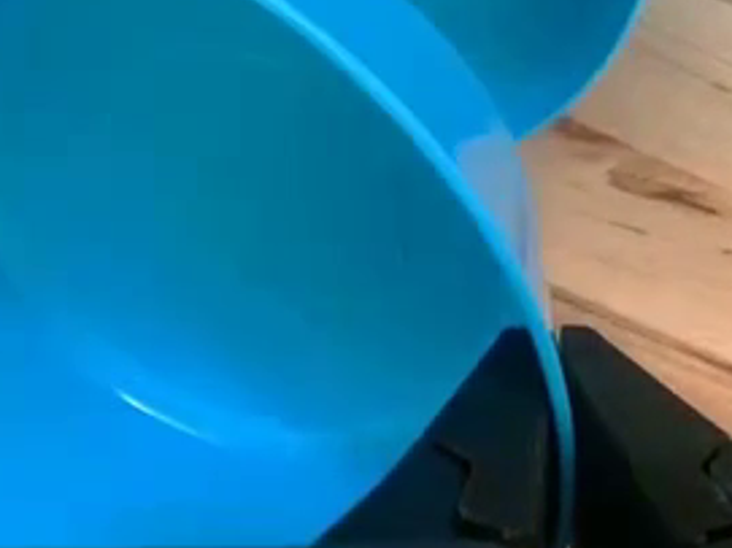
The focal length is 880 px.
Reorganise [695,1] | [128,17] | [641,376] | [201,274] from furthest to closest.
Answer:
[695,1] > [201,274] > [128,17] > [641,376]

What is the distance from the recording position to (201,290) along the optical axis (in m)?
0.155

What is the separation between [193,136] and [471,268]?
4.8cm

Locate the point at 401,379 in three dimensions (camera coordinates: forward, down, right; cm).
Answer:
(14.6, 1.7, 0.6)

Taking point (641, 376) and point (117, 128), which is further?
point (117, 128)

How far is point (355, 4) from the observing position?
3.60 inches

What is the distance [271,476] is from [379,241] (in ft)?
0.157

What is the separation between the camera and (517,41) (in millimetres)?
229

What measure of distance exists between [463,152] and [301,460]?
0.285 feet

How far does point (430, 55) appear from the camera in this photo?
3.92 inches

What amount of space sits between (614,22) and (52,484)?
0.140 m

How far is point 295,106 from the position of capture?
13.0cm

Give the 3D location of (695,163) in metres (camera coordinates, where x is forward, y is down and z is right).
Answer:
(0.223, -0.030, 0.088)

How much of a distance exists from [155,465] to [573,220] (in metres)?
0.138

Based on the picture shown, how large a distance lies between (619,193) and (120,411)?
0.471 feet

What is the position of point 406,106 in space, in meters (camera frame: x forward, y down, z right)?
(0.078, -0.015, 0.004)

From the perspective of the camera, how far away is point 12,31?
0.430 feet

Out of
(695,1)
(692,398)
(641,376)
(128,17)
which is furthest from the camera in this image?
(692,398)

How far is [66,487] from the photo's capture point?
15.4 centimetres

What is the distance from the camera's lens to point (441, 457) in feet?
0.233

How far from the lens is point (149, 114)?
13.9cm

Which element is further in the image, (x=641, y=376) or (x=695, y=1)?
(x=695, y=1)

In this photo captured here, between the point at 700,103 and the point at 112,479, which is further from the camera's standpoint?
the point at 700,103
